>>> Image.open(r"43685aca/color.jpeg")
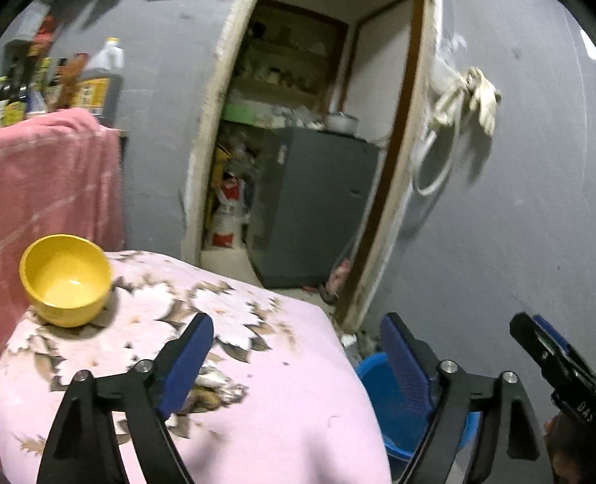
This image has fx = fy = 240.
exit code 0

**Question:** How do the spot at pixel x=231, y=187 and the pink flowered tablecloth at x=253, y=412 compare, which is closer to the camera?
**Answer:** The pink flowered tablecloth at x=253, y=412.

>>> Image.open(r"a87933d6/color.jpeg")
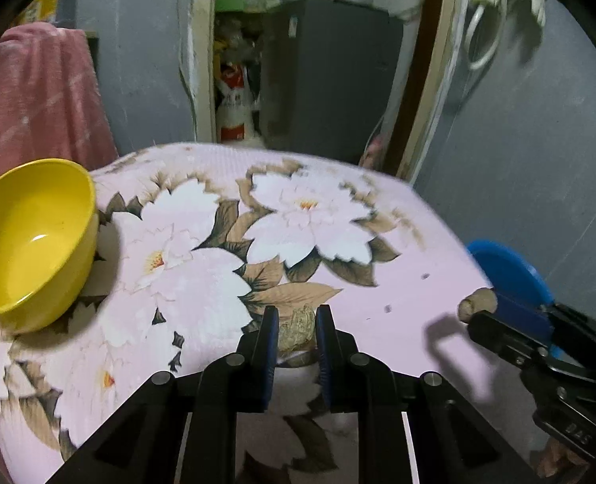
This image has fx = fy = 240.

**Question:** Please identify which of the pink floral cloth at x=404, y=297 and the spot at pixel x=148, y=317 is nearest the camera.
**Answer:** The spot at pixel x=148, y=317.

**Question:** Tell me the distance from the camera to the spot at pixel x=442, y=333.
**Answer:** 0.15 metres.

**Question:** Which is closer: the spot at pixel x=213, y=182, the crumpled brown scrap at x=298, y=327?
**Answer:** The crumpled brown scrap at x=298, y=327.

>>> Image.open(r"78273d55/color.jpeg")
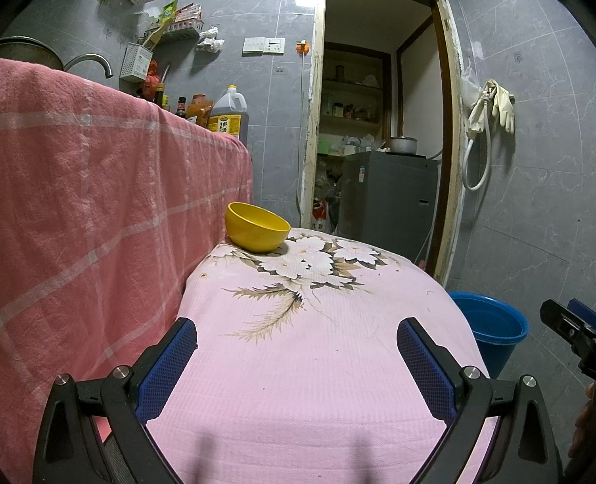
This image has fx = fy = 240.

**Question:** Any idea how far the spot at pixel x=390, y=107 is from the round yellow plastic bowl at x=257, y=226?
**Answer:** 2.16 metres.

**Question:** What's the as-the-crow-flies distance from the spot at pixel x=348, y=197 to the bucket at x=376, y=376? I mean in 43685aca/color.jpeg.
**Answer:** 0.95 metres.

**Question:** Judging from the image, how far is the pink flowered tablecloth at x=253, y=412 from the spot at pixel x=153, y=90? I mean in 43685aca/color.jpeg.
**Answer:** 0.75 metres.

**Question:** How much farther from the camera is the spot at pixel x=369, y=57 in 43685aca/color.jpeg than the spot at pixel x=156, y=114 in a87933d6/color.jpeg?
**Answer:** 0.89 metres.

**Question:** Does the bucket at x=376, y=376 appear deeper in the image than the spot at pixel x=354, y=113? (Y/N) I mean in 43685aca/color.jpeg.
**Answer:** N.

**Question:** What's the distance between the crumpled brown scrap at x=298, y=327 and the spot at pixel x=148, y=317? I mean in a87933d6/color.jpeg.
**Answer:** 0.10 metres.

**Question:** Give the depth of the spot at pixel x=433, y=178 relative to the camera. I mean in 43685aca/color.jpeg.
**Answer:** 0.82 metres.

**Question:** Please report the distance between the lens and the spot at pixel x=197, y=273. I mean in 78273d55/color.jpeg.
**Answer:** 0.35 metres.

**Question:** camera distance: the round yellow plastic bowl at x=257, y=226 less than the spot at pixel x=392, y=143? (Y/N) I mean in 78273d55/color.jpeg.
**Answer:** Y.

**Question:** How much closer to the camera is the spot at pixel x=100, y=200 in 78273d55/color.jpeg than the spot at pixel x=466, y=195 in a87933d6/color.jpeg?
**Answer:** 0.58 metres.

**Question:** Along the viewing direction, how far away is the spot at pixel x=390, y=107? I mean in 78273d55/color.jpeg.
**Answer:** 1.93 metres.

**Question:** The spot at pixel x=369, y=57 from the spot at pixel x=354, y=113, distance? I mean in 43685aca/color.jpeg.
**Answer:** 0.48 metres.

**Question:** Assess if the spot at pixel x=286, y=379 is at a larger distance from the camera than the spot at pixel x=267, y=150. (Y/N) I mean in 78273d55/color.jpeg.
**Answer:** N.

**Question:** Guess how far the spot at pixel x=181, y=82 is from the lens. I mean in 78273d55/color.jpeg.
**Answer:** 0.80 metres.

